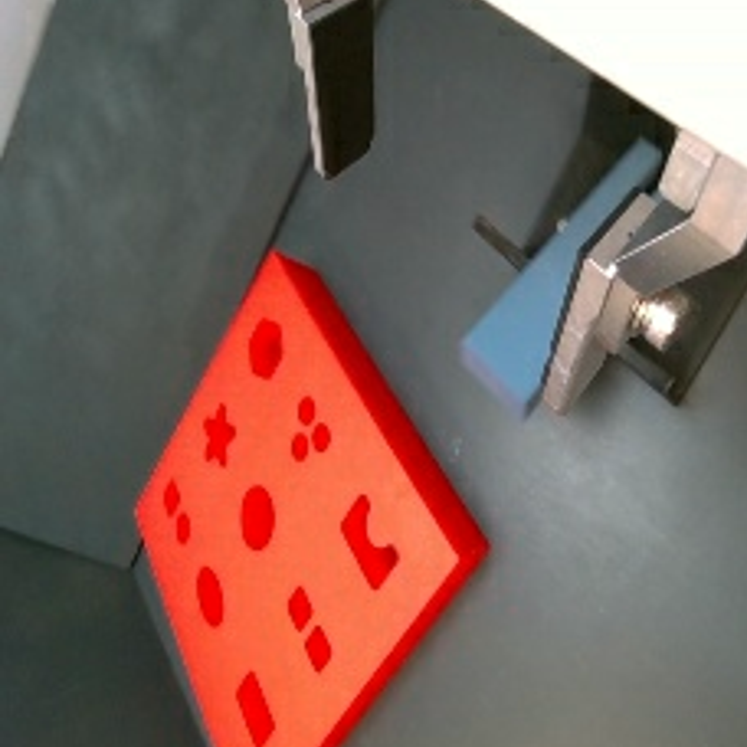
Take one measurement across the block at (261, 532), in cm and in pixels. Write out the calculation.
Physical size ≈ 24.9 cm
Endpoints: (160, 596), (418, 433)
Size in the image = √((418 - 160)² + (596 - 433)²) = 305 px
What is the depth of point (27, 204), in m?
0.43
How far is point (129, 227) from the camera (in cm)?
44.4
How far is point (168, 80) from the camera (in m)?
0.42
